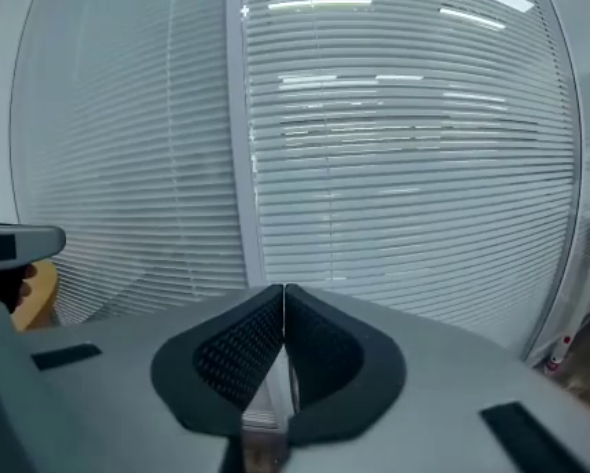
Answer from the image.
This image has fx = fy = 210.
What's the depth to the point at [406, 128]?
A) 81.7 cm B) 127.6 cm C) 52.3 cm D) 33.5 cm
D
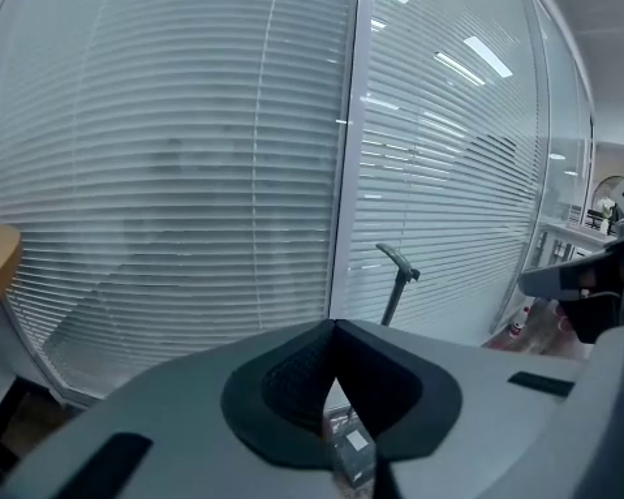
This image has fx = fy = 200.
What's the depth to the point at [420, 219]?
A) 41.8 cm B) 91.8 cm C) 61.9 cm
A
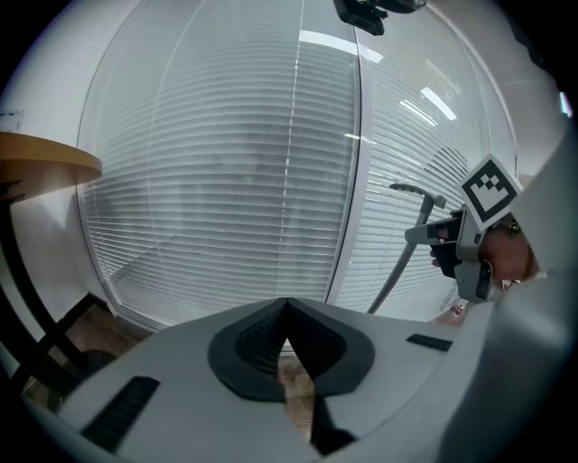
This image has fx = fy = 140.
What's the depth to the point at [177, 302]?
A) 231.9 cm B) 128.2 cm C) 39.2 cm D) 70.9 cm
C
